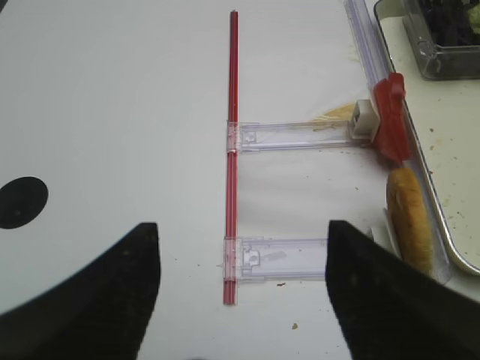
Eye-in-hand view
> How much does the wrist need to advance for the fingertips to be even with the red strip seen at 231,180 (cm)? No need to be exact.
About 24 cm, forward only.
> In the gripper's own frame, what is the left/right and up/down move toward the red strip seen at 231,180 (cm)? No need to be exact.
You'd move 1 cm to the left and 8 cm down.
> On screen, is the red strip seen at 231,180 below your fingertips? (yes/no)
No.
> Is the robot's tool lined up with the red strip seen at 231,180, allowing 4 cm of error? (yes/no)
No.
